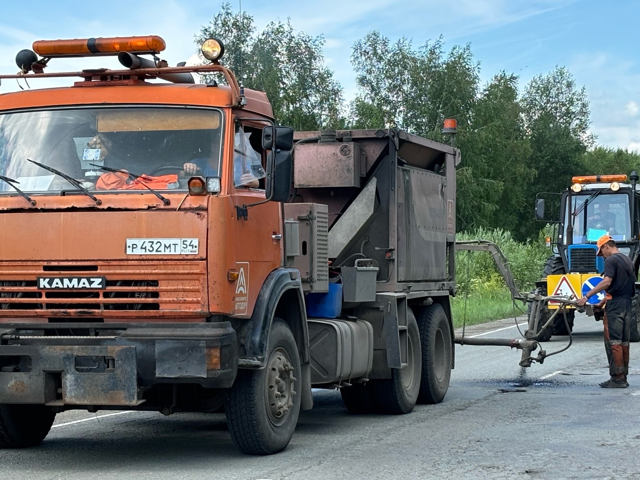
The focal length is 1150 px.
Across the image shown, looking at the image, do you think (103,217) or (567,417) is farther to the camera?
(567,417)

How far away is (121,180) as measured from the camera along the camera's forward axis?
838cm

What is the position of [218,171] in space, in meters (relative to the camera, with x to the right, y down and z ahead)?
(-0.75, -0.50, 8.40)

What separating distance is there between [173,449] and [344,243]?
10.5 feet

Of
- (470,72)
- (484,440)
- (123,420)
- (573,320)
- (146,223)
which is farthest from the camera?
(470,72)

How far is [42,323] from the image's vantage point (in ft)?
27.4

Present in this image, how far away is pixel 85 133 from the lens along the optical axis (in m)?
8.64

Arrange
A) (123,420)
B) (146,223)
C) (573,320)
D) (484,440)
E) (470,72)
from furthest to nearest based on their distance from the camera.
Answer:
(470,72) > (573,320) > (123,420) > (484,440) > (146,223)

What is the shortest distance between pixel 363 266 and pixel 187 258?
12.2ft

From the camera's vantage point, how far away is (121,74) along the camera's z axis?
908 centimetres

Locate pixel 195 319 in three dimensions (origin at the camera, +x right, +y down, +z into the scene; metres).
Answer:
(-0.90, 0.57, 8.22)

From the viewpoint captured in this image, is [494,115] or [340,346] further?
[494,115]

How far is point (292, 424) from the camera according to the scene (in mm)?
9348

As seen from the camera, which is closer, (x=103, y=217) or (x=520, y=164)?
(x=103, y=217)

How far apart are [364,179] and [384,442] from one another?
3.18m

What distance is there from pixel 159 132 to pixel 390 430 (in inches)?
151

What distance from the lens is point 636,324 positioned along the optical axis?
22.0 m

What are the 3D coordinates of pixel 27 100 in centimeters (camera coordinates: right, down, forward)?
(-227, -108, 883)

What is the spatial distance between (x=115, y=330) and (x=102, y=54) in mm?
2343

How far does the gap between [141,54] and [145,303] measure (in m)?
2.16

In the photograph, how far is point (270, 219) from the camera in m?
9.20

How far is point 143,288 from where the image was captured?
818cm

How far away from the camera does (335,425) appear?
442 inches
